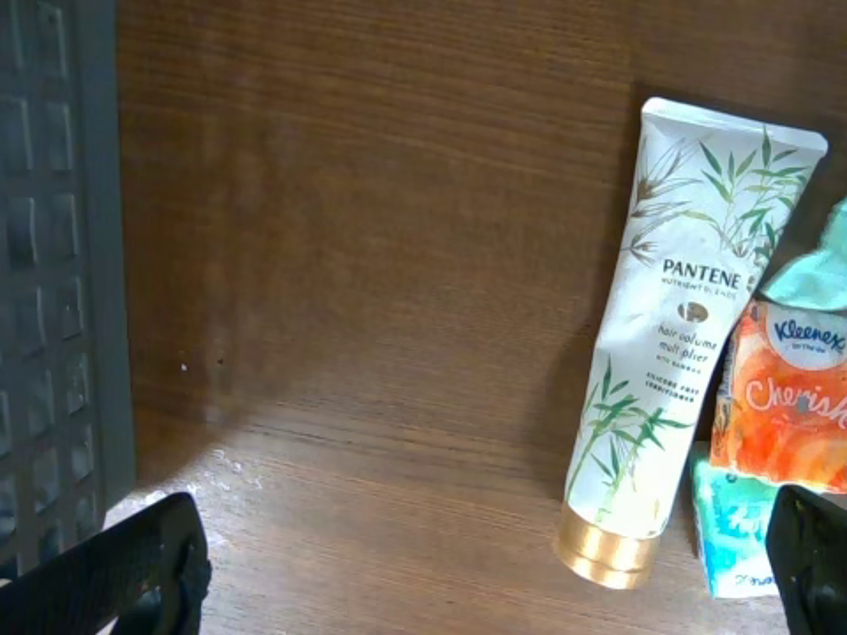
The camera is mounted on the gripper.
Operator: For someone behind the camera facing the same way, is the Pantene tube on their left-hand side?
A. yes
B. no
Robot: B.
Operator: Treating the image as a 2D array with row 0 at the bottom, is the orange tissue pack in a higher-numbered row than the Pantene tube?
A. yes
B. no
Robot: B.
